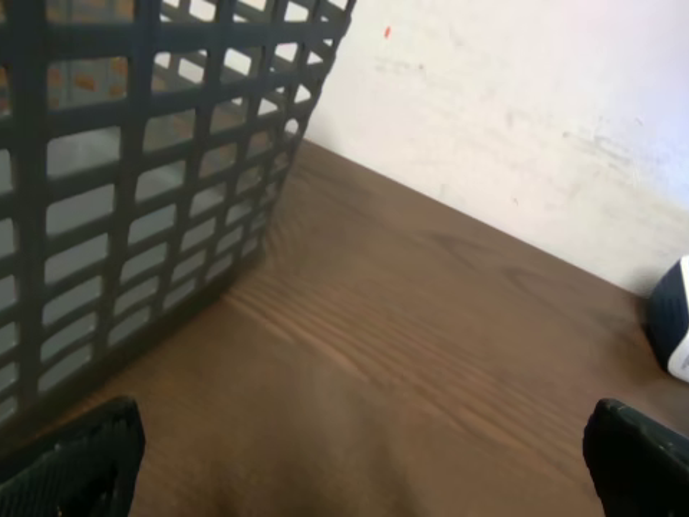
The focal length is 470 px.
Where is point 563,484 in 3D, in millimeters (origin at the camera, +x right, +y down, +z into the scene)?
(148, 153, 308)

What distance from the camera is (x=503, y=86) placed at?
1.766ft

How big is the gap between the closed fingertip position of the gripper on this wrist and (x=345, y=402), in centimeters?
22.4

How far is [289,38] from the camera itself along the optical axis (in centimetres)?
21.4

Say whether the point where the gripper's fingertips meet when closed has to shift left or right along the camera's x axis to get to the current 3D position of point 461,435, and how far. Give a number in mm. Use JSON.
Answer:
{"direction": "right", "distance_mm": 78}

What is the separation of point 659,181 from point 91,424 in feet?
2.00

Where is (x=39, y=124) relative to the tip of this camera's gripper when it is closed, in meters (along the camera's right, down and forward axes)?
(-0.085, -0.070, 0.033)

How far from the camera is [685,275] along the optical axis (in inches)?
18.62

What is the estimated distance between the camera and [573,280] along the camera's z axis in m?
0.56

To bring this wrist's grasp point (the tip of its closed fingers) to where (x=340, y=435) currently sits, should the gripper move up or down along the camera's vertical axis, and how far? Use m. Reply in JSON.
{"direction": "down", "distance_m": 0.076}

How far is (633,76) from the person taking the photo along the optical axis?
48.7cm

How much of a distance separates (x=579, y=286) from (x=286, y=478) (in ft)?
1.44

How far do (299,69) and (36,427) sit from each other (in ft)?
0.71

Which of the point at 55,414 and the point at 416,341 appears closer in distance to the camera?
the point at 55,414

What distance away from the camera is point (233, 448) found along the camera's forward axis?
0.26 m

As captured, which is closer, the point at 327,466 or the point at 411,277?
the point at 327,466

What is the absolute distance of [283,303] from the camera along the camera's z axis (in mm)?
369

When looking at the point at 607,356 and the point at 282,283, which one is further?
the point at 607,356

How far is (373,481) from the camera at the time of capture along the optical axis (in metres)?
0.27

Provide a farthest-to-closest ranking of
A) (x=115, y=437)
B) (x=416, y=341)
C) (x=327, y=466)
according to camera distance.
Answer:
1. (x=416, y=341)
2. (x=327, y=466)
3. (x=115, y=437)

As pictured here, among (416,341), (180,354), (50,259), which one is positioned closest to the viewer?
(50,259)

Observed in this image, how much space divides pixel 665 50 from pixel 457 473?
47.2 centimetres

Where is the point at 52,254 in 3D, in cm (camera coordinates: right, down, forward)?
(-9.9, -0.1, 16.0)

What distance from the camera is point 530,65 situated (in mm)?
519

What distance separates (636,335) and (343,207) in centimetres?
35.4

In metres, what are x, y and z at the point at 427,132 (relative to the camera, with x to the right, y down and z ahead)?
(0.106, -0.161, 0.594)

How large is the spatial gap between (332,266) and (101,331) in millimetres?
234
